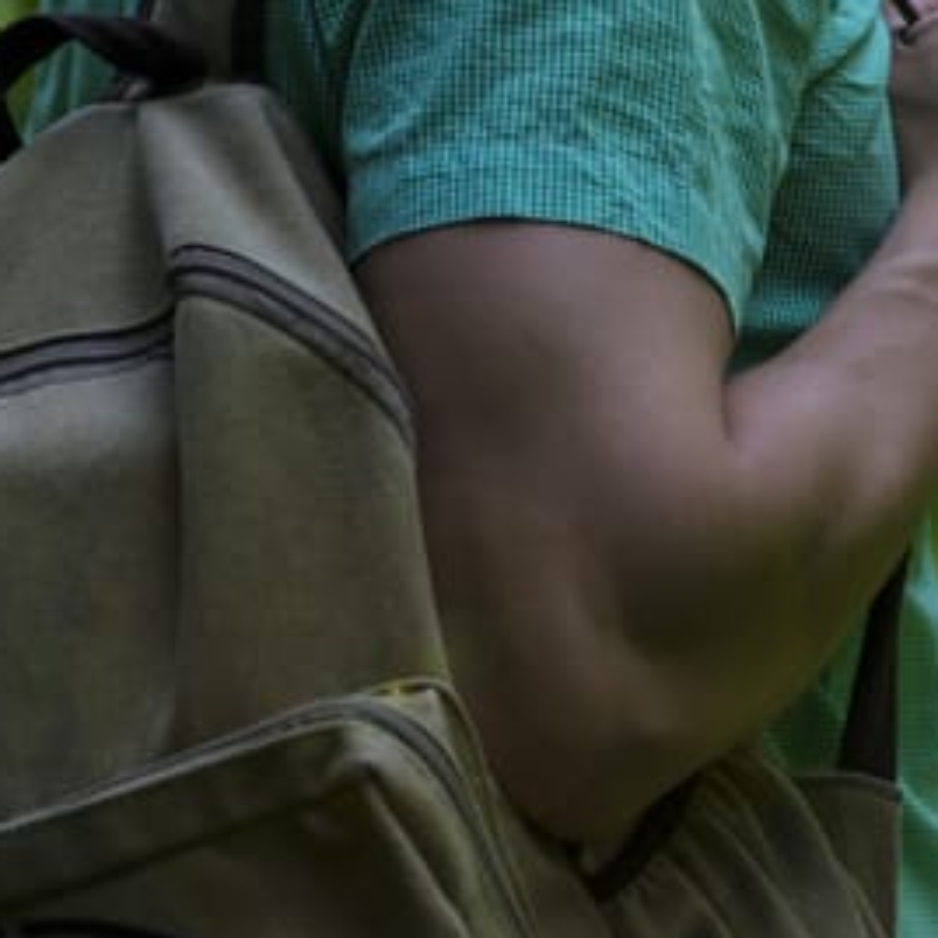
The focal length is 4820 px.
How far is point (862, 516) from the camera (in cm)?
171.3
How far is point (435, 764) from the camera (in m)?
1.58
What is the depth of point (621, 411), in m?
1.63
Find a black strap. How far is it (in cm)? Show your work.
Position in the image: (876, 684)
Edges: (866, 771), (908, 554)
Apparent size = √((908 − 866)² + (771 − 554)²) = 221 px
Real size ≈ 8.5 cm
Distance = focal length × real size ÷ apparent size = 4820 × 8.5 ÷ 221 = 185.4 cm
